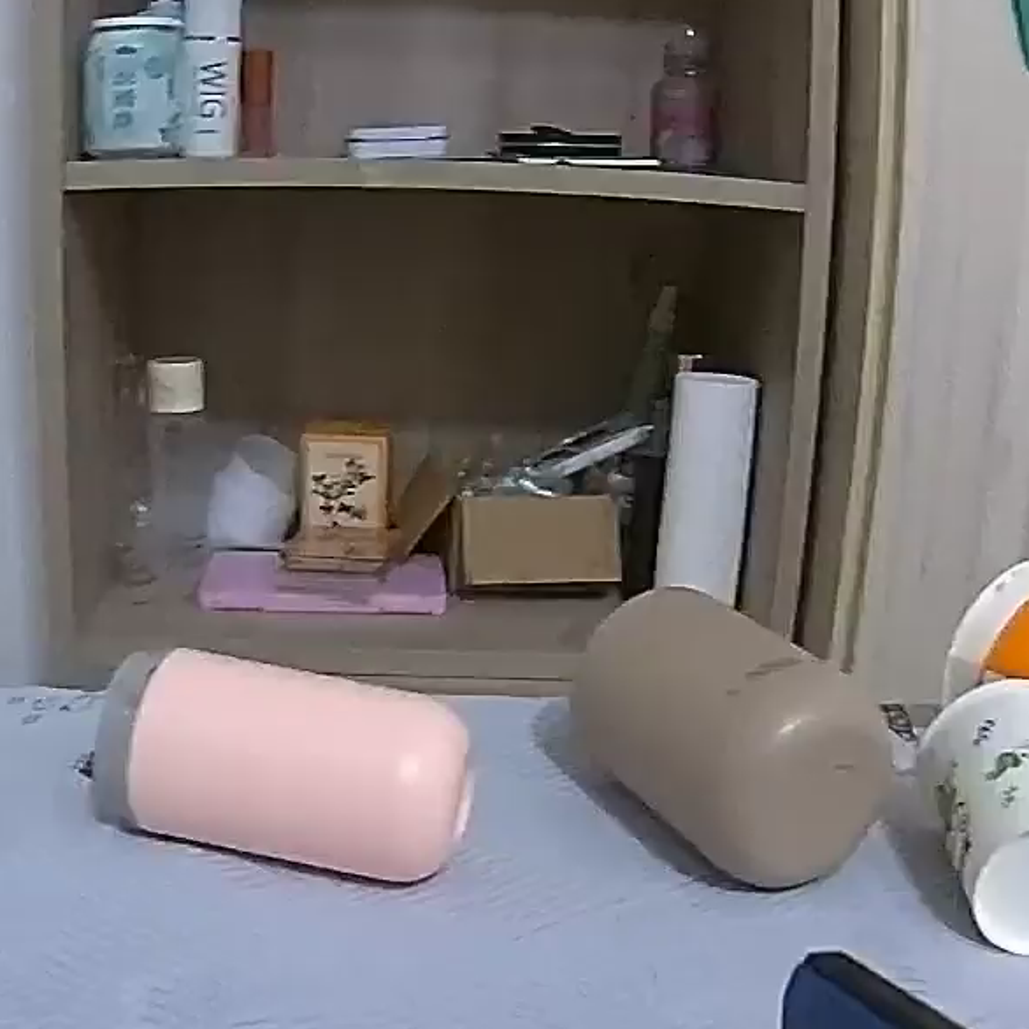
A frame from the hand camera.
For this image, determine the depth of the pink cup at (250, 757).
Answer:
From the lens, the pink cup at (250, 757) is about 407 millimeters away.
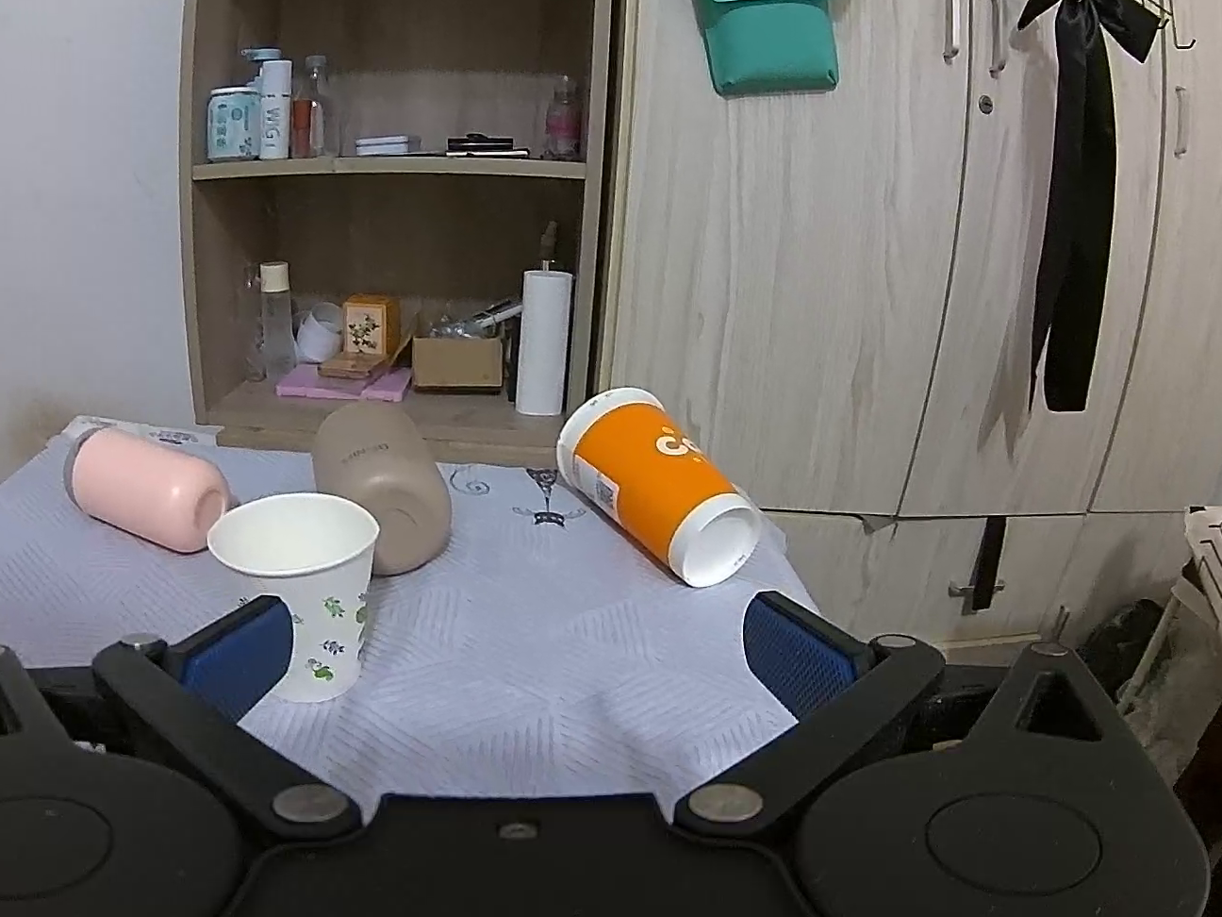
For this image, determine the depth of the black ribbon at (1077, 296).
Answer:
From the lens, the black ribbon at (1077, 296) is about 546 millimeters away.
